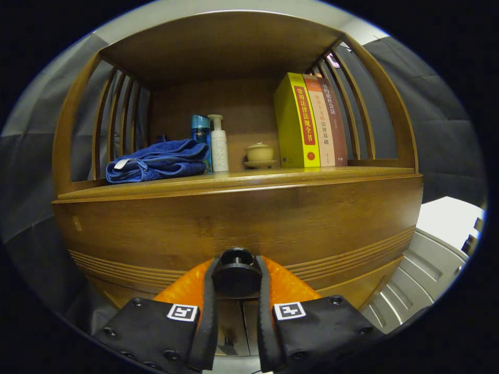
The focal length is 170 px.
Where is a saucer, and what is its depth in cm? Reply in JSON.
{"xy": [253, 164], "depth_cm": 44.4}
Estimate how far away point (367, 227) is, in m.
0.154
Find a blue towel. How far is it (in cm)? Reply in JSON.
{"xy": [172, 159], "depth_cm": 25.2}
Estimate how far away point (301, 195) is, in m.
0.146
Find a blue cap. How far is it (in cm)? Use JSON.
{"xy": [200, 121], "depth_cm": 41.2}
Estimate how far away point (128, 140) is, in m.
0.372
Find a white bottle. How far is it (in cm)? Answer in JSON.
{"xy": [219, 136], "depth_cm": 45.1}
